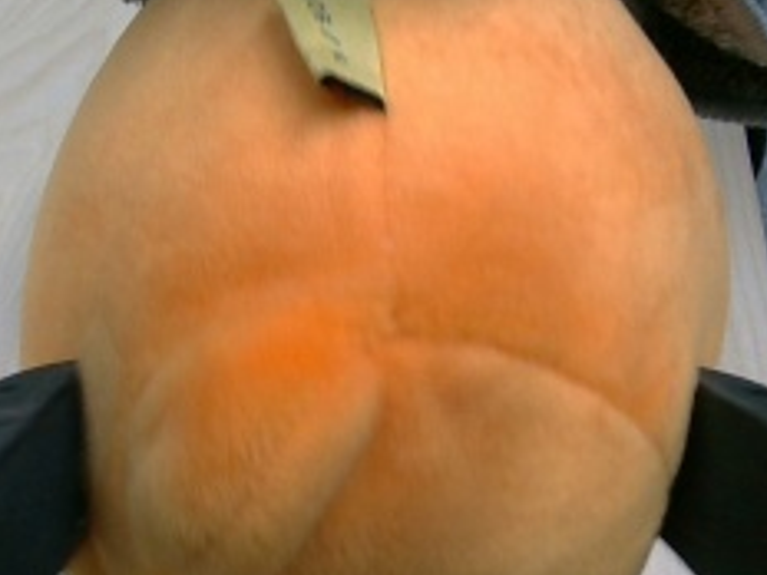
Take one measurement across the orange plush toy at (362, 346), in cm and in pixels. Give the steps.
Physical size ≈ 8.5 cm
Edges: (24, 346), (715, 346)
Size in pixels = 715 - 24 = 691 px
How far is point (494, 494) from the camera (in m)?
0.067
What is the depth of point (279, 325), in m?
0.066
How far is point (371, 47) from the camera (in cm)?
6.8
